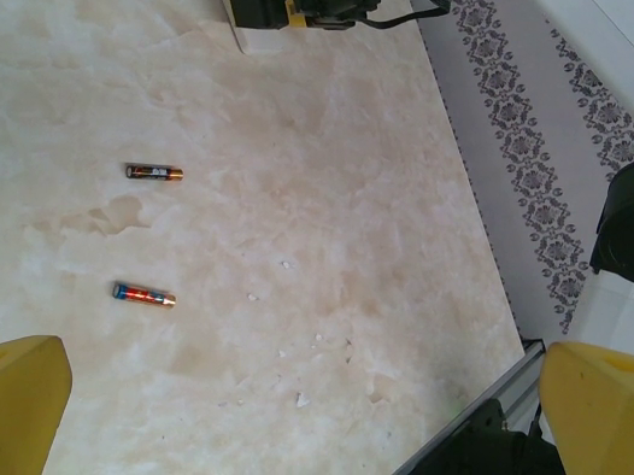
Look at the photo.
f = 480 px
Input: In this wrist-cam shot, is the dark battery at pixel x=135, y=173 on the left or the right side of the fingers?
Output: Left
